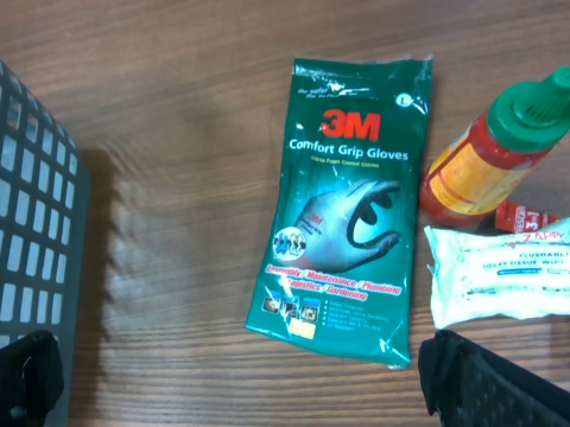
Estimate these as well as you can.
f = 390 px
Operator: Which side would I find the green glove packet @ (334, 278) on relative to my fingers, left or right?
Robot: right
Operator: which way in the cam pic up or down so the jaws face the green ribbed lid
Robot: up
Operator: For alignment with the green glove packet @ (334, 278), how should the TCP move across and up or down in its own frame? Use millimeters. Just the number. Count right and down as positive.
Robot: 76, 126
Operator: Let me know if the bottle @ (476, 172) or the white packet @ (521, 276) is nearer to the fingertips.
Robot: bottle
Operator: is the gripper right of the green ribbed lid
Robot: no
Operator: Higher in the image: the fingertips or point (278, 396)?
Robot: the fingertips
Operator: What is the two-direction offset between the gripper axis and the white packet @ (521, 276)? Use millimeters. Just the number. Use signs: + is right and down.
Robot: 213, 102
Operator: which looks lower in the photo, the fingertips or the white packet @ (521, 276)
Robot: the fingertips
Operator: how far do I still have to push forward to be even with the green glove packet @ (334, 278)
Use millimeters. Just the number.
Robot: 207
